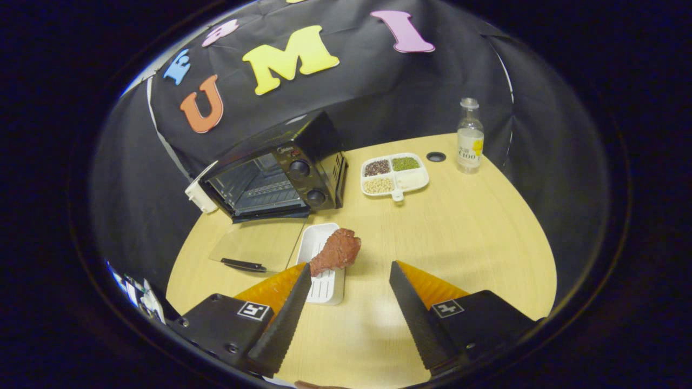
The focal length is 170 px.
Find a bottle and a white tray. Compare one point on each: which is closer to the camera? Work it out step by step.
Bottle: pixel (469, 133), depth ≈ 28.3 cm
White tray: pixel (419, 172), depth ≈ 38.9 cm
Depths: 28.3 < 38.9
Answer: bottle
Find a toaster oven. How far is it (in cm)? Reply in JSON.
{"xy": [274, 179], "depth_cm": 51.4}
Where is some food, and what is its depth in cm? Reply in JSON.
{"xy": [337, 254], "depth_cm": 20.4}
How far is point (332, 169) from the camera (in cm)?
36.9
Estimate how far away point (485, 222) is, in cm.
24.2
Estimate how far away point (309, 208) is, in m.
0.372
